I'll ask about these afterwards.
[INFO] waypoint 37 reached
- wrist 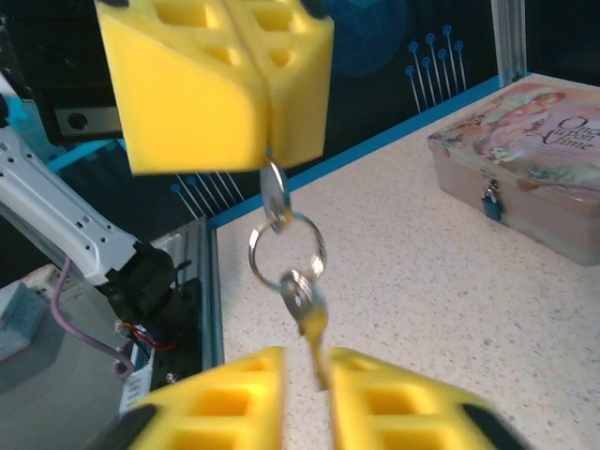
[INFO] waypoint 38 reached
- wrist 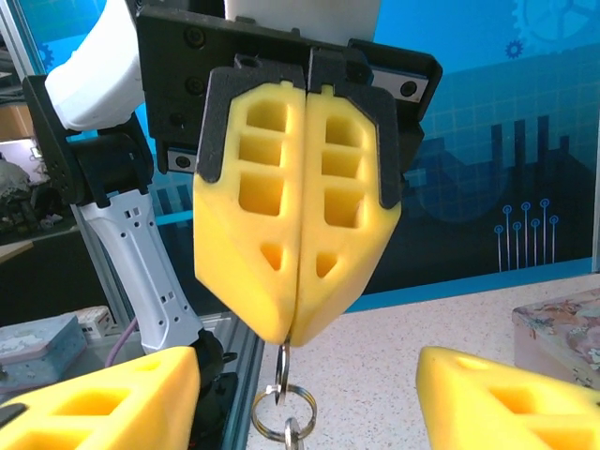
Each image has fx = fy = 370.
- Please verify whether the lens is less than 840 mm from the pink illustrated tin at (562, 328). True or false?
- true
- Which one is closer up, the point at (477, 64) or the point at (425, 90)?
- the point at (425, 90)
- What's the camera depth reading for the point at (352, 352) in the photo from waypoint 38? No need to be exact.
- about 605 mm
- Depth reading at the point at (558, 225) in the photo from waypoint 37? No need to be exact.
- about 373 mm
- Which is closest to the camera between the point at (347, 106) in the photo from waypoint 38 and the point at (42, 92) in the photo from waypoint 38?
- the point at (347, 106) in the photo from waypoint 38
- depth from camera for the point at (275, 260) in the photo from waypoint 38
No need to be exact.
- about 80 mm
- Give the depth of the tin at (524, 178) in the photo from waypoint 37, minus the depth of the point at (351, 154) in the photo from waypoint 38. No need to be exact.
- 288 mm
